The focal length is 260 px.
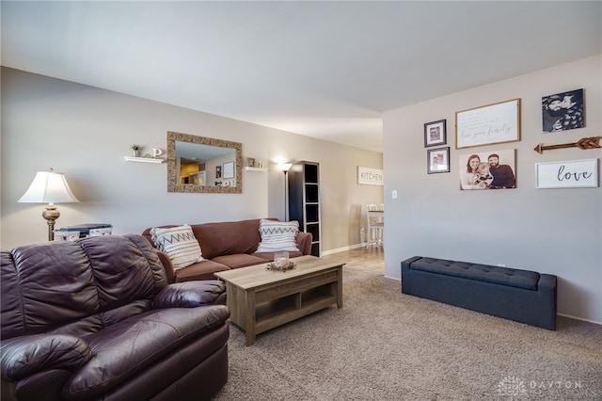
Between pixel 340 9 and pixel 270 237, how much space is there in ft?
9.27

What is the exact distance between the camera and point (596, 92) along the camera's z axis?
237cm

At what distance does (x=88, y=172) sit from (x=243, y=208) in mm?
1975

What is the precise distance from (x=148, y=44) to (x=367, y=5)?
174 cm

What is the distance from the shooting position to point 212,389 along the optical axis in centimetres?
149

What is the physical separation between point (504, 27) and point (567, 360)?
248 centimetres

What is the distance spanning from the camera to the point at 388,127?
3848 millimetres

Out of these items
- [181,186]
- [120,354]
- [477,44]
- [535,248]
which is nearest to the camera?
[120,354]

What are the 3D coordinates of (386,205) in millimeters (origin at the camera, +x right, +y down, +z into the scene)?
(1289, 78, 3896)

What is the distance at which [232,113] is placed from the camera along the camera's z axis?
3.80 meters

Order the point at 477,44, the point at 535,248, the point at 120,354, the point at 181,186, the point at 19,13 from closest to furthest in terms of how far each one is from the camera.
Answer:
1. the point at 120,354
2. the point at 19,13
3. the point at 477,44
4. the point at 535,248
5. the point at 181,186

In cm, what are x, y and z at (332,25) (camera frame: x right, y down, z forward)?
(24, -130, 192)

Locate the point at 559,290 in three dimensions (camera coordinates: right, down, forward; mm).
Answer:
(2557, 890, 2549)

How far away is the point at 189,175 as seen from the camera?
11.8ft

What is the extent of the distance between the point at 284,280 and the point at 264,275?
0.21m

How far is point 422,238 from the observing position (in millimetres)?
3521

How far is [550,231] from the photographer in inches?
102

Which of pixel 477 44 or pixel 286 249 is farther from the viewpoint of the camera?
pixel 286 249

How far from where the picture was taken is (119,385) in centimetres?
110

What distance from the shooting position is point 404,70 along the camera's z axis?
8.55 feet

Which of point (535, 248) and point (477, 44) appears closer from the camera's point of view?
point (477, 44)

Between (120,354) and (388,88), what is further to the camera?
(388,88)

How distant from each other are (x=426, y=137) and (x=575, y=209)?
1649 millimetres
